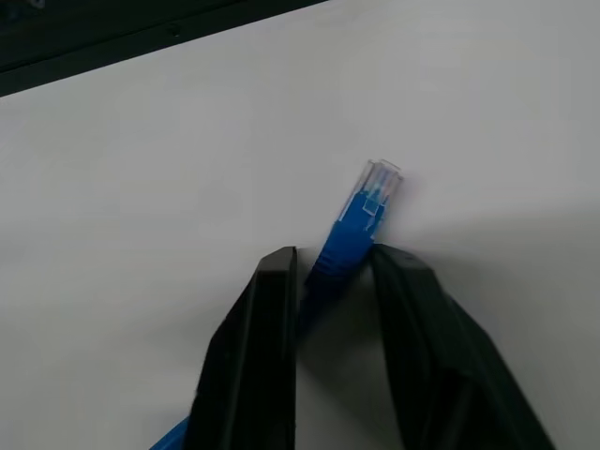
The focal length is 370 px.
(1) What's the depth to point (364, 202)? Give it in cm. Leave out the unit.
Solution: 10.6
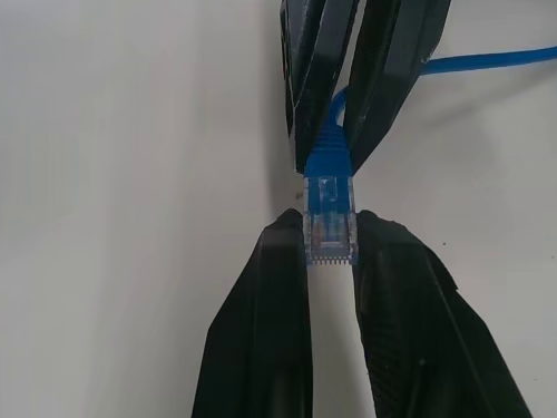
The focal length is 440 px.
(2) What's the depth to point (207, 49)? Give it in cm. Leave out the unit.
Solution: 21.1
